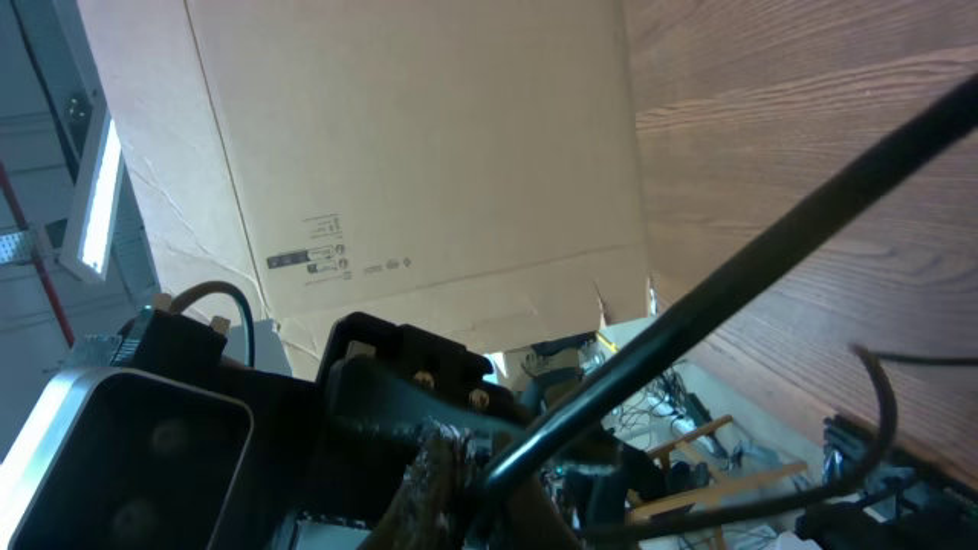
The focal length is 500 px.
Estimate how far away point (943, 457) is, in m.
0.444
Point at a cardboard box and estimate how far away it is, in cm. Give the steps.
Location: (378, 144)
Endpoints: (135, 188), (637, 188)
Size in the image = 637 − 135 = 502 px
Physical size ≈ 81.1 cm
Distance = focal length × physical size / size in the image = 500 × 81.1 / 502 = 80.8 cm
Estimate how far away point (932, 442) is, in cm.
45.0
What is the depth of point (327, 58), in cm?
75.7
